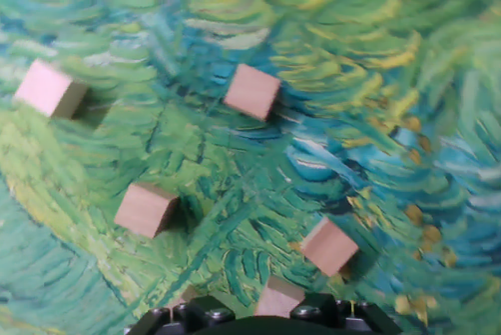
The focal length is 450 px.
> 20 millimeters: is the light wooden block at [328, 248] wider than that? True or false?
True
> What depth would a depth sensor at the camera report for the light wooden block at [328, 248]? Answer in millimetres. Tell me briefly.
The light wooden block at [328, 248] sits 314 millimeters from the camera.
